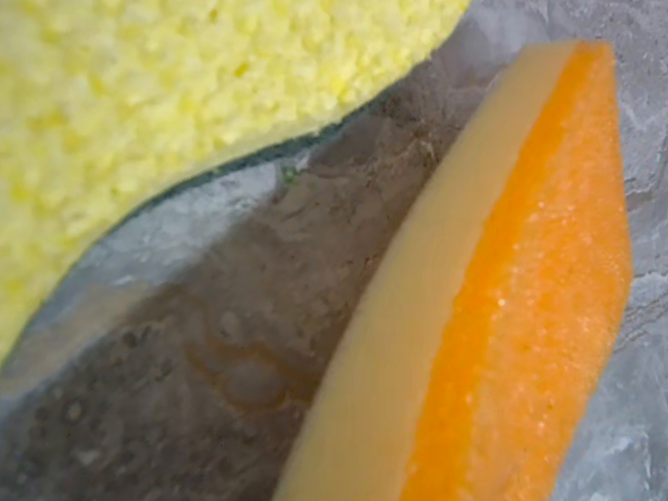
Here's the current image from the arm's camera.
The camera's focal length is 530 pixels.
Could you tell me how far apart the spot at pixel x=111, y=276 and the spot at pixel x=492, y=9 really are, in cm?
Approximately 11.5 cm.
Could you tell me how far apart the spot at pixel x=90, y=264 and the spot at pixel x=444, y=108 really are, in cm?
Approximately 8.2 cm.
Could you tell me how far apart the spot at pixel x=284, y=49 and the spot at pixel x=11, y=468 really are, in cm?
Approximately 6.5 cm.
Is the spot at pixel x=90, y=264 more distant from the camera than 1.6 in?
Yes.
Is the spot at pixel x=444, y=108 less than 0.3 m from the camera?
Yes.
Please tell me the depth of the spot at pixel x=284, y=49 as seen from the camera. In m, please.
Approximately 0.080 m.
